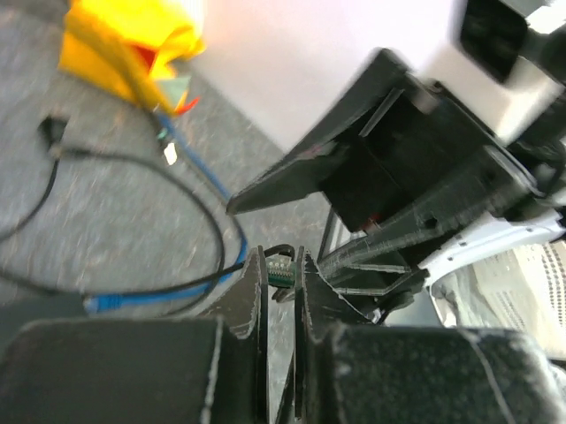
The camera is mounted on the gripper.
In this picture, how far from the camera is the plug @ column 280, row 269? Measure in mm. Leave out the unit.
116
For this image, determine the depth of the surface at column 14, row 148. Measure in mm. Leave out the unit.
348
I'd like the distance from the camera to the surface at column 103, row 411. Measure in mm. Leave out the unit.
29
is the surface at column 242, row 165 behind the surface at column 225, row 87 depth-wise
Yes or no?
no
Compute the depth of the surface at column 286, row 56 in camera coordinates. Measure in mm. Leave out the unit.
664
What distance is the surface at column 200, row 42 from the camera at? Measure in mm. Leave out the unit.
654
